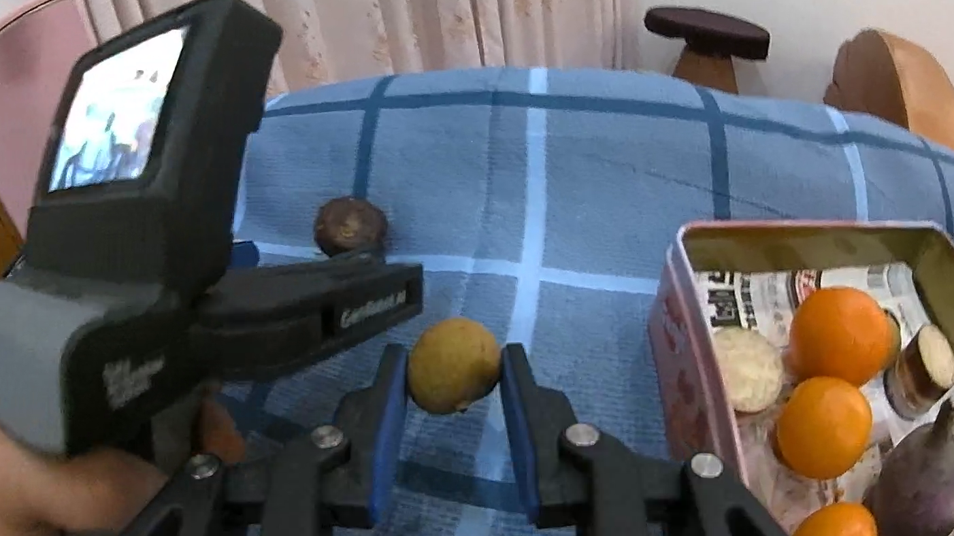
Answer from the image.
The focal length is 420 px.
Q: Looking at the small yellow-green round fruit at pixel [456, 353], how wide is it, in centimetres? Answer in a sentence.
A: Edge to edge, the small yellow-green round fruit at pixel [456, 353] spans 2.4 cm.
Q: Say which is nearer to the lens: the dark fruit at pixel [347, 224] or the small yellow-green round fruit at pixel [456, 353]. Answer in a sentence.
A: Between the small yellow-green round fruit at pixel [456, 353] and the dark fruit at pixel [347, 224], the nearer to the camera turns out to be the small yellow-green round fruit.
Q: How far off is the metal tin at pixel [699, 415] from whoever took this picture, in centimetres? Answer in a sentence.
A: The metal tin at pixel [699, 415] appears at a camera distance of 10.1 cm.
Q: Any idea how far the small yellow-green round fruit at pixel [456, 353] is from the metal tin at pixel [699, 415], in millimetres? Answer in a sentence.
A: Measured in 3D, the distance from the small yellow-green round fruit at pixel [456, 353] to the metal tin at pixel [699, 415] is 76 mm.
